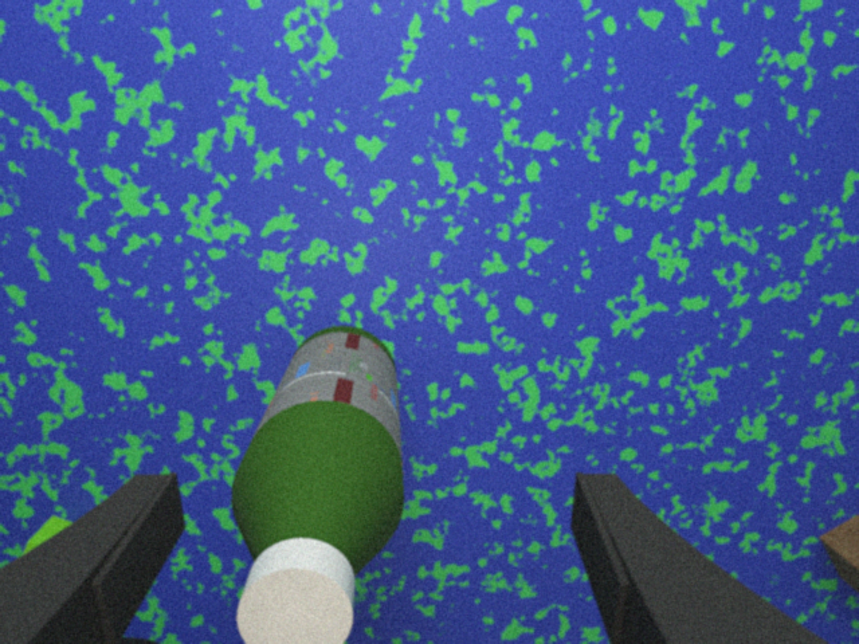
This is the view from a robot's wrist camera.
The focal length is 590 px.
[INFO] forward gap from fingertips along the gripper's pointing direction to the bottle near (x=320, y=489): 5.8cm
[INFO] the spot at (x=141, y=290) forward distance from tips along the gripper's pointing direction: 21.0cm
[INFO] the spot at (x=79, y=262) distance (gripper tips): 27.3cm
